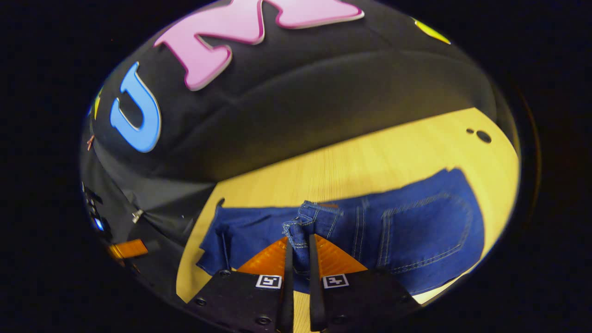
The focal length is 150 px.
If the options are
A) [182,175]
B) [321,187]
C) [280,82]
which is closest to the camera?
[280,82]

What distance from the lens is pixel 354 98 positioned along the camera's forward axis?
259 millimetres

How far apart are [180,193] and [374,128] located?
0.926 m

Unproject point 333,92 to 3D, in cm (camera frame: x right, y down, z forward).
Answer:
(7.3, -17.4, 25.0)

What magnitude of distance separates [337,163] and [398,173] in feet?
0.502

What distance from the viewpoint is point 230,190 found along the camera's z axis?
21.25 inches

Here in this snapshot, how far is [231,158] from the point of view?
442mm

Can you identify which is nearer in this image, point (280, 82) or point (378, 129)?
point (280, 82)

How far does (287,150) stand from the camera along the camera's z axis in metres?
0.426

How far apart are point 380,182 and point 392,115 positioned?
0.683 ft

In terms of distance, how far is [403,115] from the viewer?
0.289 meters

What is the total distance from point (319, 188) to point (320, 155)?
0.417 ft

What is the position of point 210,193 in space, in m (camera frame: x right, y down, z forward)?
(-0.465, 0.143, 0.686)

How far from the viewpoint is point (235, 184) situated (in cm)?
55.0

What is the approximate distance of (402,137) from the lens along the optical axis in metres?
0.297

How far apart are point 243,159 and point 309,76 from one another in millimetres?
342

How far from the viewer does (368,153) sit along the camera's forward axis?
1.061ft

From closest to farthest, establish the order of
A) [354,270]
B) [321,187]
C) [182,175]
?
[354,270]
[321,187]
[182,175]

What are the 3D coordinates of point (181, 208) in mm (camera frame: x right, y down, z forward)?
(-653, 246, 621)

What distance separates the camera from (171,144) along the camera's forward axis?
0.338 metres

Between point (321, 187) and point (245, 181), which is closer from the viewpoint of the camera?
point (321, 187)

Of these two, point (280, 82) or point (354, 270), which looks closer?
point (354, 270)

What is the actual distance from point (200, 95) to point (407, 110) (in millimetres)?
493
